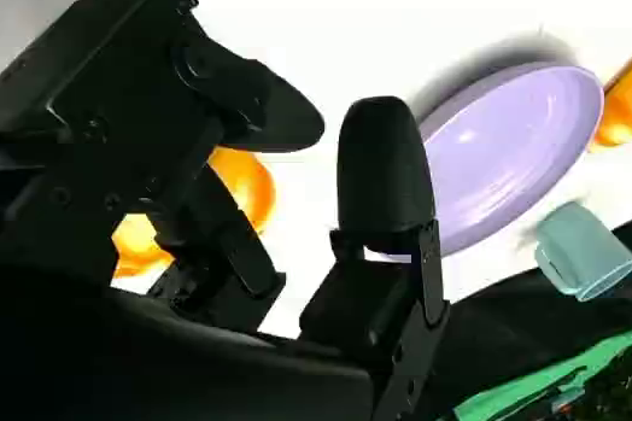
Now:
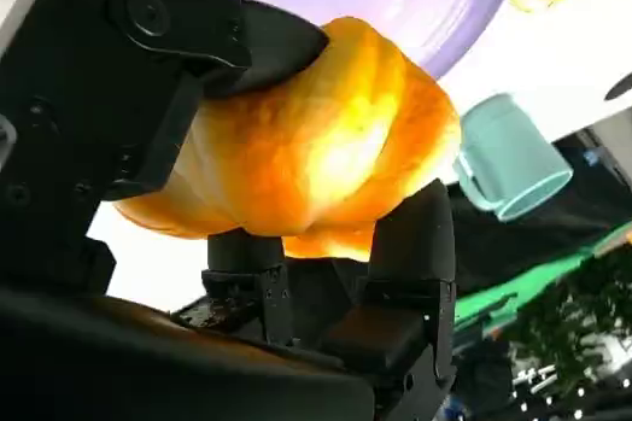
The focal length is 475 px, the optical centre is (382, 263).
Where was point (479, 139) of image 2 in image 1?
[556, 237]
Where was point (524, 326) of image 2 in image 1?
[590, 402]
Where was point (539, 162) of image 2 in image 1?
[609, 255]
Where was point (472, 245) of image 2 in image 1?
[541, 322]
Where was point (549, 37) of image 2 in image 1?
[609, 160]
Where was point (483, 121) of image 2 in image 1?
[558, 224]
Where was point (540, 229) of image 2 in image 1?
[605, 305]
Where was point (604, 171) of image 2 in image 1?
out of view
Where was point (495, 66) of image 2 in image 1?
[568, 184]
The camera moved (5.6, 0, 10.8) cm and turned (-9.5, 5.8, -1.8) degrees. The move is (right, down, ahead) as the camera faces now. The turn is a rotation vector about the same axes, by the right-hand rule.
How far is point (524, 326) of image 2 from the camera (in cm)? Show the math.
Same point in image 1: (590, 402)
Lens distortion: small
Corrected for the turn = (590, 402) rotated by (9.5, -5.8, 1.8) degrees = (526, 321)
Parallax in y = 321 − 326 = -5 px, too small to triangulate
Estimated depth ≈ 396.2 cm
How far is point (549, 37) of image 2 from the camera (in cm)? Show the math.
Same point in image 1: (609, 160)
Lens distortion: small
Corrected for the turn = (609, 160) rotated by (9.5, -5.8, 1.8) degrees = (566, 87)
Parallax in y = 87 − 37 = 50 px
Pixels from centre = 87 − 263 = -176 px
Depth = (focal length × move down − pixels from centre × move ahead) / parallax = (475 × 0 − (-176) × 10.8) / 50 = (0 − (-1900.8)) / 50 = 1900.8 / 50 = 38.0 cm
